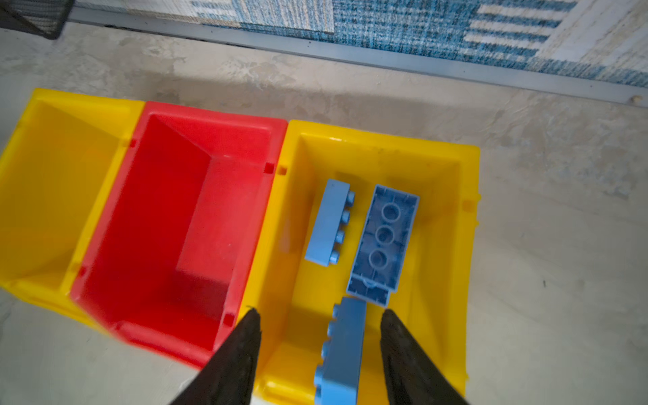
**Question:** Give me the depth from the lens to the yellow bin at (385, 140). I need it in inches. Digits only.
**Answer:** 5.6

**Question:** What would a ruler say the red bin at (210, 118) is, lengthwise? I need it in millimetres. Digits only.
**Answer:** 188

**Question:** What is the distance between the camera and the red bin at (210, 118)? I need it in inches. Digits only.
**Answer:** 6.6

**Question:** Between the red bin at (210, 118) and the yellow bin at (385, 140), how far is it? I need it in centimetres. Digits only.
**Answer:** 12.7

